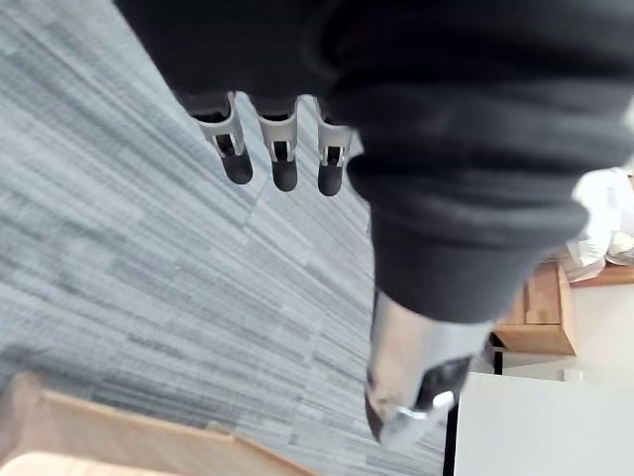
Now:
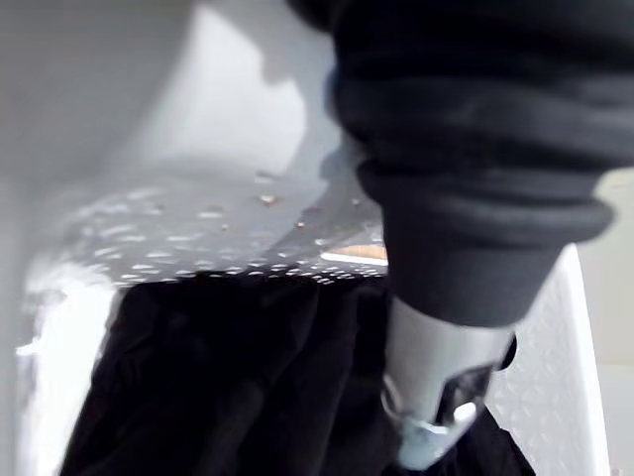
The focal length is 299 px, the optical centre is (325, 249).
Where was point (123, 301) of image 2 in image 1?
out of view
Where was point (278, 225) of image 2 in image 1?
out of view
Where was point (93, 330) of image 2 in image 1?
out of view
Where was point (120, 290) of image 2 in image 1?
out of view
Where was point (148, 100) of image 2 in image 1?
out of view
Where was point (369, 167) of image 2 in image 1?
on the gripper
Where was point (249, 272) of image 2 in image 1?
out of view
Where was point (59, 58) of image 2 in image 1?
out of view
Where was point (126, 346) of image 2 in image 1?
out of view
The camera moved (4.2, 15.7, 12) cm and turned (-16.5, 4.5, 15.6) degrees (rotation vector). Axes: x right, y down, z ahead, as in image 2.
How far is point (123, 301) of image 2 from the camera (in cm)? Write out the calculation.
Match in image 1: out of view, so can't triangulate
Depth by eye ≈ 15.5 cm
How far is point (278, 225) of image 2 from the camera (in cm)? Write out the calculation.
Match in image 1: out of view, so can't triangulate
Depth by eye ≈ 9.9 cm
